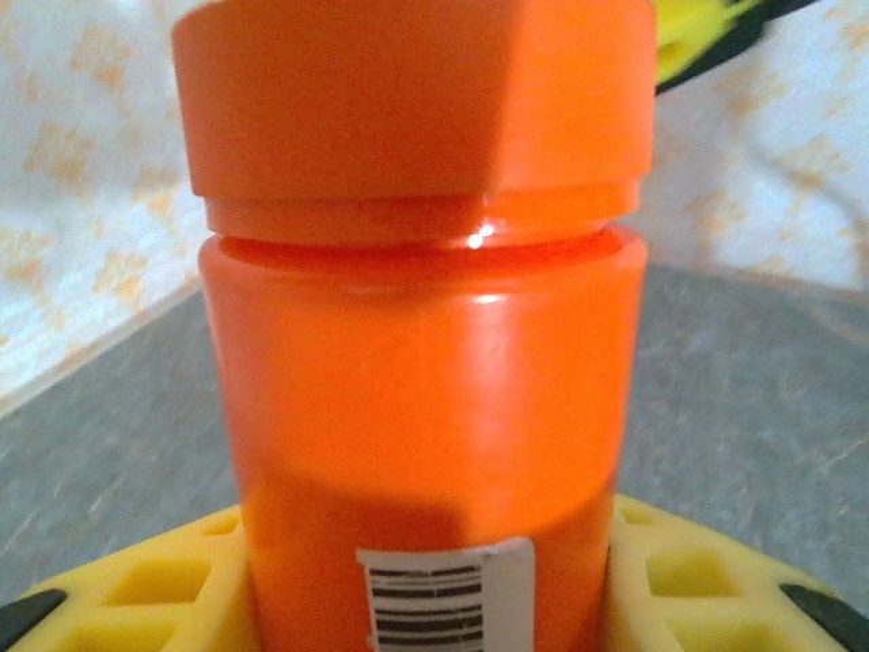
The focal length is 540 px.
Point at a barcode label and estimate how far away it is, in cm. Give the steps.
Position in the image: (441, 598)
Opposite edges: (368, 594), (534, 594)
Size in pixels = 534 - 368 = 166 px
Actual size ≈ 1.7 cm
Distance = focal length * actual size / size in pixels = 540 * 1.7 / 166 = 5.5 cm
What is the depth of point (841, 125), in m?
0.470
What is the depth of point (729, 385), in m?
0.410
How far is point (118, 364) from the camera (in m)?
0.481
